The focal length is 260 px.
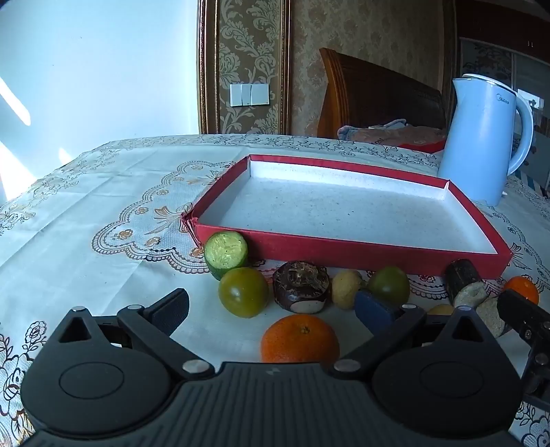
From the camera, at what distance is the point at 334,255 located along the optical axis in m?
0.20

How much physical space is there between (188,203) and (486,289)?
13.90 inches

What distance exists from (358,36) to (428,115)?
107.3 centimetres

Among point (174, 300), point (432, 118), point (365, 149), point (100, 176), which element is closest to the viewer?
point (174, 300)

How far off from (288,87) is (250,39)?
28.3cm

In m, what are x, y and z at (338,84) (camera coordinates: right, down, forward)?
(0.318, -0.695, 1.069)

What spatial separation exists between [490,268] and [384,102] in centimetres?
149.3

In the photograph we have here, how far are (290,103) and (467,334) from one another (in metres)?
1.17

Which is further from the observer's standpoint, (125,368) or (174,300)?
(174,300)

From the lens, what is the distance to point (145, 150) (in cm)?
54.3

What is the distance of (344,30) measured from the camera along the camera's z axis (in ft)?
3.49

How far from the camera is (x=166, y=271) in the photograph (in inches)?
8.13

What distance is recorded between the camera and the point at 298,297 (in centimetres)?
16.4

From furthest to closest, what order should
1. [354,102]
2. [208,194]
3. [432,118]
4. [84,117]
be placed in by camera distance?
[432,118], [354,102], [84,117], [208,194]

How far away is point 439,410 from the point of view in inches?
1.47

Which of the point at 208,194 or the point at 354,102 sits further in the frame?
the point at 354,102

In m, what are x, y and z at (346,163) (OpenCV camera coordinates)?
(0.109, -0.095, 0.356)

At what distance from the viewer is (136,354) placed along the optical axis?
0.195 feet

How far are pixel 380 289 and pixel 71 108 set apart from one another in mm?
993

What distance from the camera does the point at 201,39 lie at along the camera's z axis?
0.69 m

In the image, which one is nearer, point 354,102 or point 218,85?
point 218,85

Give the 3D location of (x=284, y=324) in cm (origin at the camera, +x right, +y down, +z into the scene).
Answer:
(0.7, 5.2, 13.3)

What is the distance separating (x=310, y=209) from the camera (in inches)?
11.80
